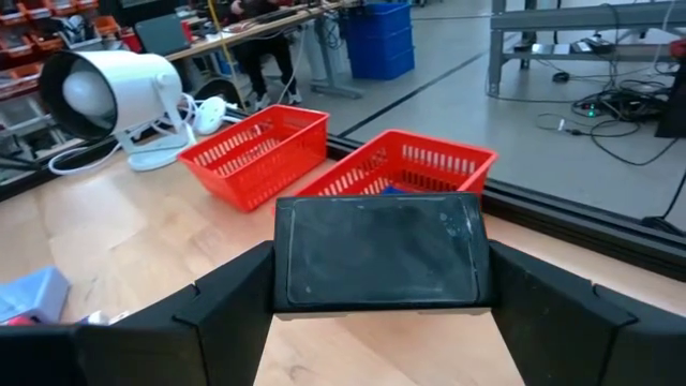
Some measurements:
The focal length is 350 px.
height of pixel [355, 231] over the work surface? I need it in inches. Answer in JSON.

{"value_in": 5.6}

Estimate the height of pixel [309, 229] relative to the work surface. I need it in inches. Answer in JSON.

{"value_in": 5.7}

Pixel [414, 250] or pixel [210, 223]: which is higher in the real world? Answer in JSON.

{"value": "pixel [414, 250]"}

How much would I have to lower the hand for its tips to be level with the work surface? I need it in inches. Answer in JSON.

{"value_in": 5.0}

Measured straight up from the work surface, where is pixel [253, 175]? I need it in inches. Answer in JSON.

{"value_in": 1.6}

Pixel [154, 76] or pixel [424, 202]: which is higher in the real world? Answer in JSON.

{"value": "pixel [424, 202]"}

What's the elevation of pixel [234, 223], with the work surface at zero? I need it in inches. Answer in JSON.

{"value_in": 0.0}

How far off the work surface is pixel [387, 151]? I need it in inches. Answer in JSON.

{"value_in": 1.5}

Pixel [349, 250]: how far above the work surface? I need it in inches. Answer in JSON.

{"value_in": 5.5}

